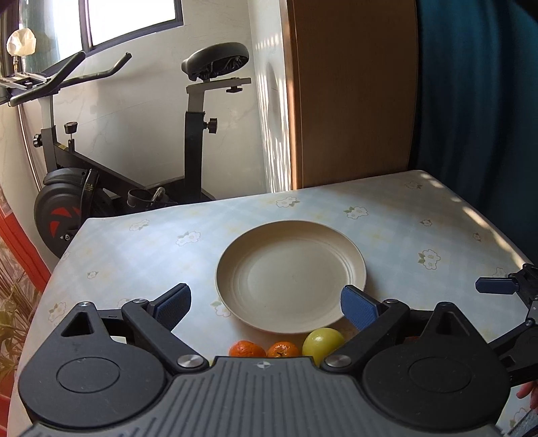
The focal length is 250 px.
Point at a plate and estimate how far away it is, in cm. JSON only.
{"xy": [281, 278], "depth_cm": 33.3}
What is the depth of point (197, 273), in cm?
35.7
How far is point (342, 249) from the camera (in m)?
0.35
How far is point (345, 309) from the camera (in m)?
0.14
